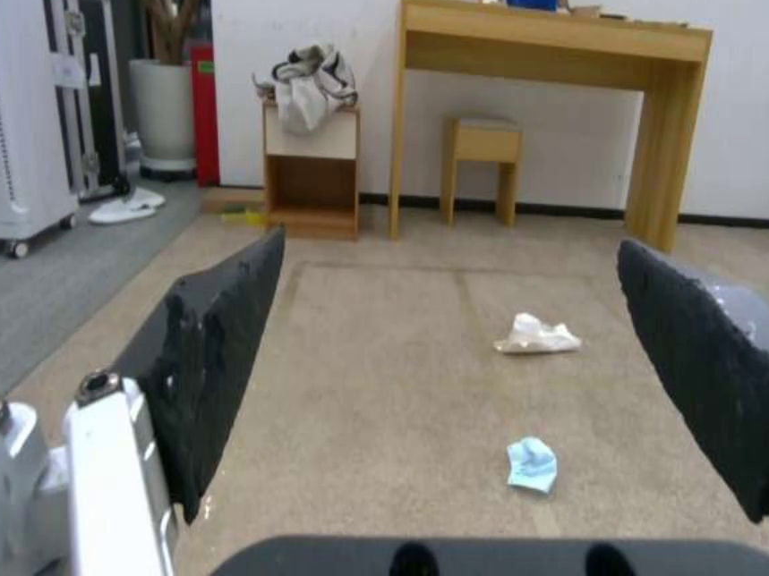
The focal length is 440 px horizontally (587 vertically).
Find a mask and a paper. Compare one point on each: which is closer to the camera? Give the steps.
Mask: pixel (533, 463), depth: about 90.6 cm
Paper: pixel (536, 334), depth: about 126.8 cm
Depths: 90.6 < 126.8
Closer: mask
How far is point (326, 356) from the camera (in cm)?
121.6
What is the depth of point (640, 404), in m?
1.14
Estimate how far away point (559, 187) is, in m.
2.49
